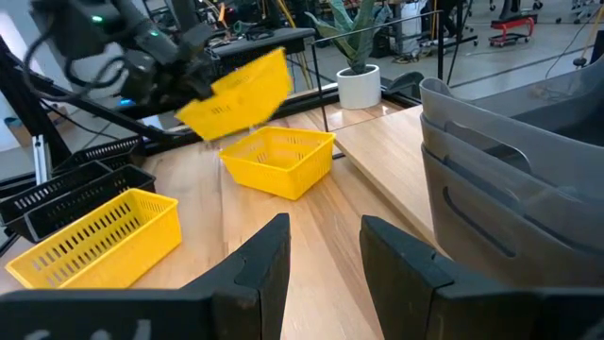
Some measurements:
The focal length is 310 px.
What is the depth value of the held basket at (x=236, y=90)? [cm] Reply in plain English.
39.9 centimeters or so.
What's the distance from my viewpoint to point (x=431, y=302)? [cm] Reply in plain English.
Depth: 6.1 centimeters.
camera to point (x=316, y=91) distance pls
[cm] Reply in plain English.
82.5 centimeters or so.
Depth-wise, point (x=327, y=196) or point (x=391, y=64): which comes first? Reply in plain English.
Point (x=327, y=196) is closest.
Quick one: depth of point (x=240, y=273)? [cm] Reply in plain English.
Looks like 6.3 centimeters.
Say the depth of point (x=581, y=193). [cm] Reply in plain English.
Point (x=581, y=193) sits about 10.9 centimeters away.
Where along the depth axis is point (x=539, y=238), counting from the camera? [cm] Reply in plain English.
About 13.1 centimeters from the camera.
